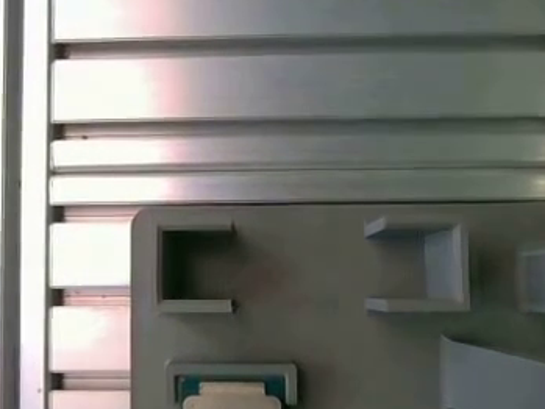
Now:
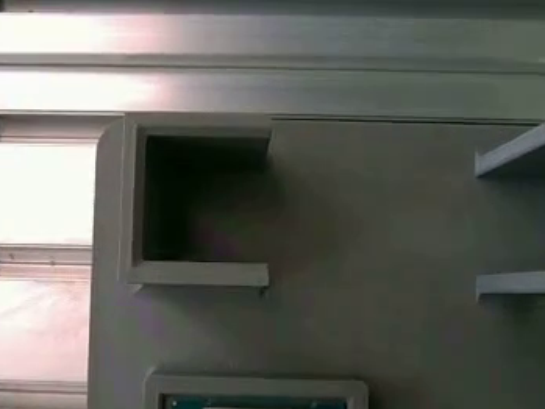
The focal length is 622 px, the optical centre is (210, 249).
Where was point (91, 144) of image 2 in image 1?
[126, 221]
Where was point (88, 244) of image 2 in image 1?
[126, 284]
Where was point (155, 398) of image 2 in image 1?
[171, 378]
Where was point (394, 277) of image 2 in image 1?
[315, 300]
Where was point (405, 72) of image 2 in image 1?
[321, 171]
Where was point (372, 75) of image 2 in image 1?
[300, 174]
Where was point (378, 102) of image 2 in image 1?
[304, 191]
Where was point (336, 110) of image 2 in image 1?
[278, 196]
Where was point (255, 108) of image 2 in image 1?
[227, 197]
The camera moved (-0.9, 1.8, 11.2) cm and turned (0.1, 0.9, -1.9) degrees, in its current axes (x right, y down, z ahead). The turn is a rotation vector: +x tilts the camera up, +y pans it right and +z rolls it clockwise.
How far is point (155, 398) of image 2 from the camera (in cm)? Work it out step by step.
Match in image 1: (171, 378)
Lens distortion: small
Without the rotation = (171, 378) rotated by (-0.1, -0.9, 1.9) degrees = (157, 378)
Shift in y = 378 − 398 = -20 px
Pixels from centre = 378 − 249 = 129 px
Depth = (focal length × move down − pixels from centre × move ahead) ÷ shift = (622 × 1.8 − 129 × 11.2) ÷ (-20) = (1119.6 − 1444.8) ÷ (-20) = -325.2 ÷ (-20) = 16.3 cm
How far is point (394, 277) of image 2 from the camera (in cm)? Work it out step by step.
Match in image 1: (315, 300)
Lens distortion: small
Without the rotation = (315, 300) rotated by (-0.1, -0.9, 1.9) degrees = (303, 304)
Shift in x = 303 − 394 = -91 px
Pixels from centre = 303 − 210 = 93 px
Depth = (focal length × move right − pixels from centre × move ahead) ÷ shift = (622 × (-0.9) − 93 × 11.2) ÷ (-91) = (-559.8 − 1041.6) ÷ (-91) = -1601.4 ÷ (-91) = 17.6 cm
